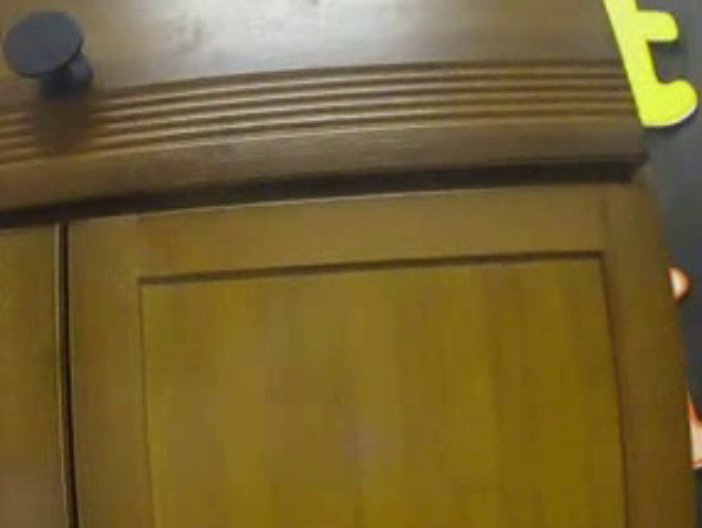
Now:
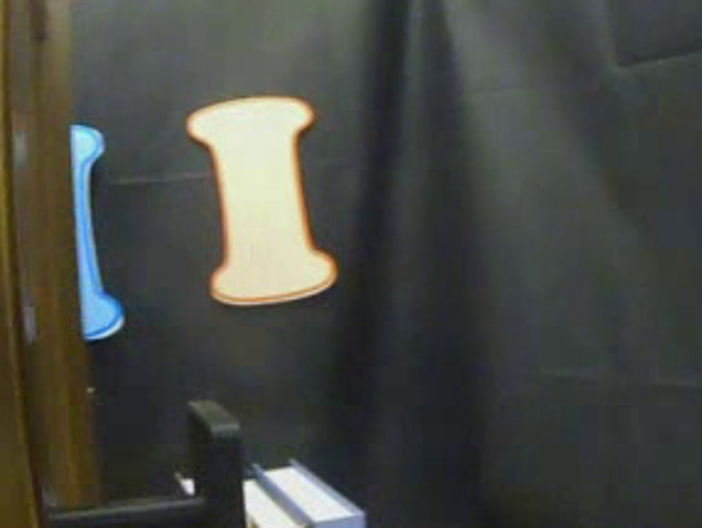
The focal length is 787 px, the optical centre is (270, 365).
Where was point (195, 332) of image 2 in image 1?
hidden
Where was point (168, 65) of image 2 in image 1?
hidden
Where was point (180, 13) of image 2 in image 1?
hidden
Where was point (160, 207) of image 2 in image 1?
hidden
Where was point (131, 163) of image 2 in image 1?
hidden
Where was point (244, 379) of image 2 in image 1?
out of view
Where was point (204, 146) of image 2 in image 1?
hidden
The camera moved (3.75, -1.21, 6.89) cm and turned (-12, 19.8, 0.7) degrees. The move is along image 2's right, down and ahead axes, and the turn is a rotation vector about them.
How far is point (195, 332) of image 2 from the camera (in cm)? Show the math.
Same point in image 1: hidden, so can't triangulate
Depth ≈ 110.8 cm
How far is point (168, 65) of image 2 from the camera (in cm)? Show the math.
Same point in image 1: hidden, so can't triangulate
Depth ≈ 109.0 cm
